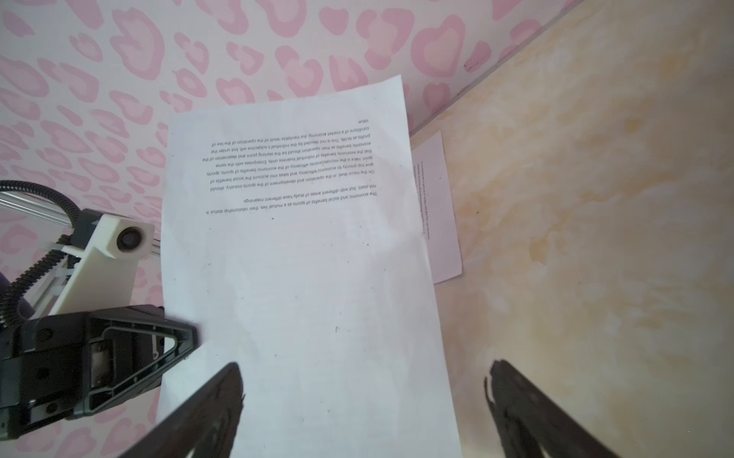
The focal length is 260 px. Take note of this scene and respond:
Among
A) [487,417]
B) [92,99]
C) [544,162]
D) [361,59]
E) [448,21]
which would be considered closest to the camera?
[487,417]

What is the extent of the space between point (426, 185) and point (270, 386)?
0.271 metres

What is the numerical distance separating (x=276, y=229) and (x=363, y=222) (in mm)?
66

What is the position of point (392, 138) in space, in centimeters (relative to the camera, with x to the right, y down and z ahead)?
(2.2, -6.8, 20.2)

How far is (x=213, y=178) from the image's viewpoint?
0.671 ft

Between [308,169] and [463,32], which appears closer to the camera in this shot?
[308,169]

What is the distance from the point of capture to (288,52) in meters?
0.359

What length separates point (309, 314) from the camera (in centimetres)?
18.3

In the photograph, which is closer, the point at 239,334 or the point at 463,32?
the point at 239,334

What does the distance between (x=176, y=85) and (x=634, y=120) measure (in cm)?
57.5

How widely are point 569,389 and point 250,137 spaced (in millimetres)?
285

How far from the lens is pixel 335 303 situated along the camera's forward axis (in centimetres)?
18.3

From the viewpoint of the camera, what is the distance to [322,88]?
1.300ft

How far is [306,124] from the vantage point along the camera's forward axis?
0.208 meters

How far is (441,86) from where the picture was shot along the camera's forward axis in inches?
15.04

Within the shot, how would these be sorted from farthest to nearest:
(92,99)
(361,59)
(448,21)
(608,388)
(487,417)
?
(92,99), (361,59), (448,21), (487,417), (608,388)

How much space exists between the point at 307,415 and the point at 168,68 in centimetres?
49.2

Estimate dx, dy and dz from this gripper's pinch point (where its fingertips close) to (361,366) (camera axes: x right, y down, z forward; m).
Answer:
(-0.001, 0.036, 0.080)

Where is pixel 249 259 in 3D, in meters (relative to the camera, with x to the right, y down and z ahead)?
(-0.086, 0.020, 0.193)

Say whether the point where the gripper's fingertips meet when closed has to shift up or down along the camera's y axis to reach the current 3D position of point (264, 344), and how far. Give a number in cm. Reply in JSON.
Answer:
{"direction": "down", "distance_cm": 2.5}

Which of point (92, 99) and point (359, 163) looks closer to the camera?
point (359, 163)

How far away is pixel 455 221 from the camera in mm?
285

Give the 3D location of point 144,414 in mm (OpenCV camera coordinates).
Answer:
(-578, 451, 672)

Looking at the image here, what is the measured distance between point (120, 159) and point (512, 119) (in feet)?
2.402

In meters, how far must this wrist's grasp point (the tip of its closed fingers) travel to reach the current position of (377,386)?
0.090

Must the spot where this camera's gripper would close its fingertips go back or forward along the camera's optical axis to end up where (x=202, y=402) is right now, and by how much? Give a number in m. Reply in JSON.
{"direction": "back", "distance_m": 0.021}

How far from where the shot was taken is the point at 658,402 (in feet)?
0.458
